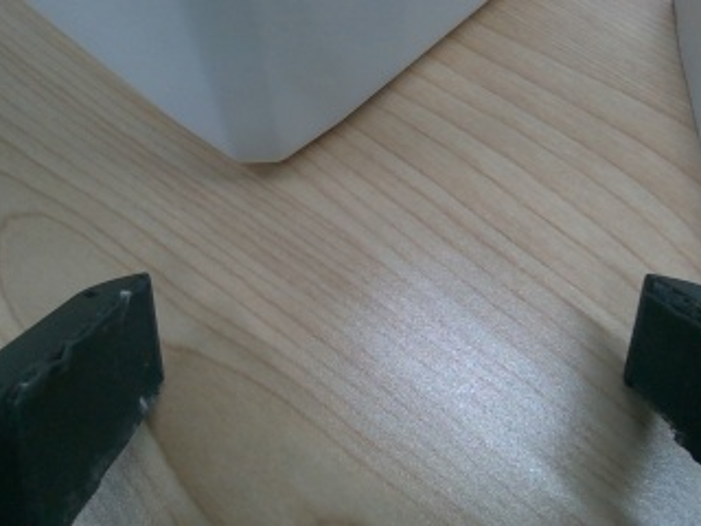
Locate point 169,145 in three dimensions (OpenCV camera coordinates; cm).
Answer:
(-4.7, -3.1, 12.4)

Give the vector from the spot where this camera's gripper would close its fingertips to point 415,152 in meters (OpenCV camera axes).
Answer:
(0.008, -0.035, 0.010)

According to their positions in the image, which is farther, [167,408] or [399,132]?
[399,132]

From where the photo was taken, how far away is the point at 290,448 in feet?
0.299

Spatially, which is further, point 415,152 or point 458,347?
point 415,152

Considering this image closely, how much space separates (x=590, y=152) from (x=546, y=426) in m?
0.071

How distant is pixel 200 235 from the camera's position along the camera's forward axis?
11.2 centimetres

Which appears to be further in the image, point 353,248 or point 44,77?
point 44,77

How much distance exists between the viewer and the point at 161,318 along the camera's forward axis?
0.103 m

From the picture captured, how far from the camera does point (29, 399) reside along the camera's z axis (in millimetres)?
55

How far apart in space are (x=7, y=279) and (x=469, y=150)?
114mm

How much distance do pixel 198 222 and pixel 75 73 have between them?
66mm

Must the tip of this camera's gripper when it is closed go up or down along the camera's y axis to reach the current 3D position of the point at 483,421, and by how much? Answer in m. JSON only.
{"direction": "down", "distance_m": 0.025}

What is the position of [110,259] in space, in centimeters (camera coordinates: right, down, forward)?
(-5.5, -0.1, 10.9)

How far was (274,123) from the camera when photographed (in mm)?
99

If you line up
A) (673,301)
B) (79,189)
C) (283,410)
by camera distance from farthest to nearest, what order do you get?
(79,189)
(283,410)
(673,301)

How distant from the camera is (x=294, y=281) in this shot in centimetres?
10.6

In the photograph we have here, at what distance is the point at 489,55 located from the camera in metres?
0.138

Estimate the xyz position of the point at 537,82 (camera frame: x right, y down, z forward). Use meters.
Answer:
(0.053, -0.051, 0.133)

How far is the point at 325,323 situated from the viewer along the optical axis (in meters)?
0.102

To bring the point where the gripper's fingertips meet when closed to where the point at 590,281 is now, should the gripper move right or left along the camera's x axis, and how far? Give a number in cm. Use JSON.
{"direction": "right", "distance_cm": 4.5}

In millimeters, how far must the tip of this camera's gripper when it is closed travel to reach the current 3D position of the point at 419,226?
17

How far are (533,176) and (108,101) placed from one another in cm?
11.5

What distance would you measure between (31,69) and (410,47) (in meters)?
0.109

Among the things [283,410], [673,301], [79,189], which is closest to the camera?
[673,301]

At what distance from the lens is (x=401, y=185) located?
118 mm

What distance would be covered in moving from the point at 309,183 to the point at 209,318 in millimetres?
41
